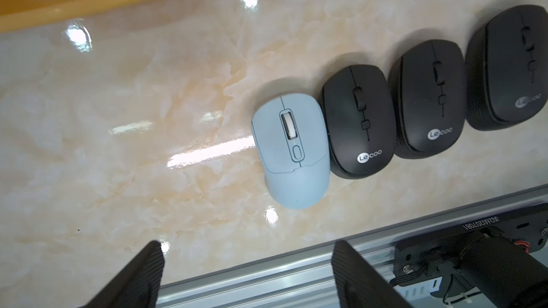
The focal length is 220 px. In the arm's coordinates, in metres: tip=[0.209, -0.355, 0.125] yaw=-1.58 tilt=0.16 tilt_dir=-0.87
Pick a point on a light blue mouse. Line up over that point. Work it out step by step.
Light blue mouse: at (289, 132)
Spot straight below the gripper: (234, 144)
Offset right in the picture ~ 0.042 m
Offset up in the picture ~ 0.020 m
Picture right, in the arm's axes = (cos(yaw), sin(yaw)) = (cos(-1.58), sin(-1.58)) = (-0.009, -1.000)
Picture up, in the arm's axes = (-sin(yaw), cos(yaw)) = (1.000, -0.009)
Move = offset right * picture right + offset up * picture up = 0.042 * (-0.009, -1.000) + 0.020 * (1.000, -0.009) = (0.020, -0.042) m
Goal = tip + move = (0.209, -0.355) + (0.020, -0.042) = (0.229, -0.397) m
Distance to move = sqrt(0.020**2 + (-0.042)**2) = 0.047 m
Already lined up (within 0.02 m)? 0.047 >= 0.02, so no
